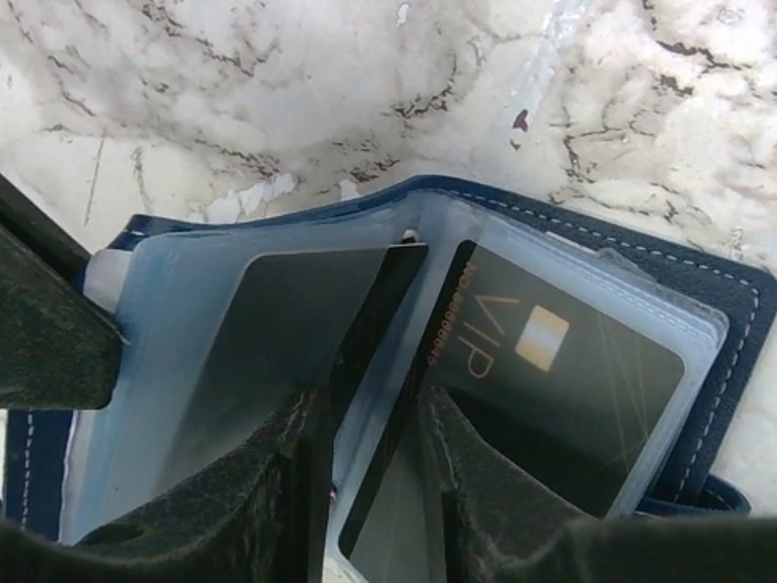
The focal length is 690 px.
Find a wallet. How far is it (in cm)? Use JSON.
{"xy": [447, 286], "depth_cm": 14.9}
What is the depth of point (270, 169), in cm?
18.1
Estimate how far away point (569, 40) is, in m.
0.140
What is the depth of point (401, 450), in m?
0.158
